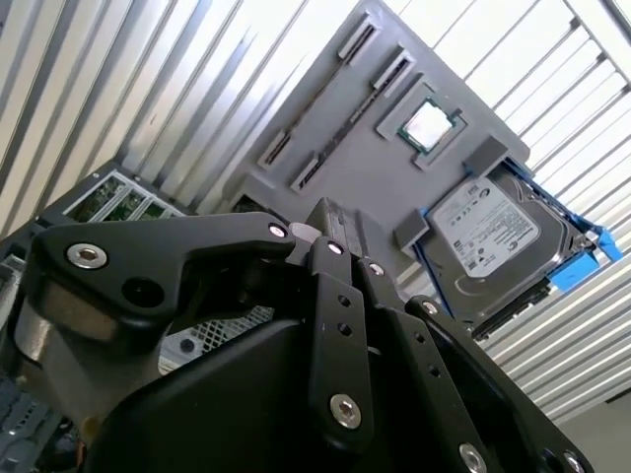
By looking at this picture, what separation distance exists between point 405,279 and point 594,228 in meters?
0.22

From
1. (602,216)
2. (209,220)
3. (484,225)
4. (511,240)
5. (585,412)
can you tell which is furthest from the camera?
(585,412)

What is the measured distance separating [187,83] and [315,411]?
1.081 ft

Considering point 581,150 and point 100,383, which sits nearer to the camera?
point 100,383

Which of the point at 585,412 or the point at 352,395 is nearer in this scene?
the point at 352,395

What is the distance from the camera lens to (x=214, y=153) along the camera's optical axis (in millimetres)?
360

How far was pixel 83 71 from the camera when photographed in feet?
1.06

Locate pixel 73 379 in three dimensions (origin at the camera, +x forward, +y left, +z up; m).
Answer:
(0.064, 0.040, -0.024)

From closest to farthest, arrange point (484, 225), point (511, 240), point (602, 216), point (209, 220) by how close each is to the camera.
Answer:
point (209, 220) < point (511, 240) < point (484, 225) < point (602, 216)

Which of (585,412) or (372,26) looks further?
(585,412)

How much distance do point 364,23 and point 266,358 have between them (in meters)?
0.28

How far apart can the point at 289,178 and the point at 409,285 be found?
0.18 m

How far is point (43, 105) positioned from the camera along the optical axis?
339 millimetres

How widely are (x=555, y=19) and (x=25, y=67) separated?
436 mm

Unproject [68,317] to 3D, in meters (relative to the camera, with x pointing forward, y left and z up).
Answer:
(0.063, 0.040, -0.013)

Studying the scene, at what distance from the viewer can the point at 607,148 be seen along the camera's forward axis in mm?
361

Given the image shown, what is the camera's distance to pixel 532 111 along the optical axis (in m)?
0.34

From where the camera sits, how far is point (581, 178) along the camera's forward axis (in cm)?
37.6

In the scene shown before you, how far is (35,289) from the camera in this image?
0.06 metres

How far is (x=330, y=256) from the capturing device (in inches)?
4.53

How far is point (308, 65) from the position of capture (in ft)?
1.06

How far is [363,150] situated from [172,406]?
320 mm

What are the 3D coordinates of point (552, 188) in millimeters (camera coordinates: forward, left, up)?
(381, -235, 46)
